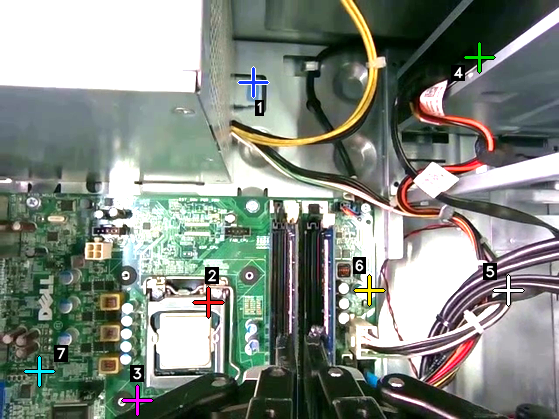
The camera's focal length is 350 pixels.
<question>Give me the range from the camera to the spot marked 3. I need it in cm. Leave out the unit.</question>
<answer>20.6</answer>
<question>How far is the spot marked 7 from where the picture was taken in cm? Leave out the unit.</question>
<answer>20.2</answer>
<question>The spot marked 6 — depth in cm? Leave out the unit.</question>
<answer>21.7</answer>
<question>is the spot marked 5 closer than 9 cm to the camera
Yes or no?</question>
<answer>no</answer>
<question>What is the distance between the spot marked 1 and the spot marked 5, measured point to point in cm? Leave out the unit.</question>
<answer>19.3</answer>
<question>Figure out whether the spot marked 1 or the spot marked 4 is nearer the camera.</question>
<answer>spot marked 4</answer>
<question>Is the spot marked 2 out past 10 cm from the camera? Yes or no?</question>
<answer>yes</answer>
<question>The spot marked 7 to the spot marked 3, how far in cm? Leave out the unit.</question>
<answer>5.9</answer>
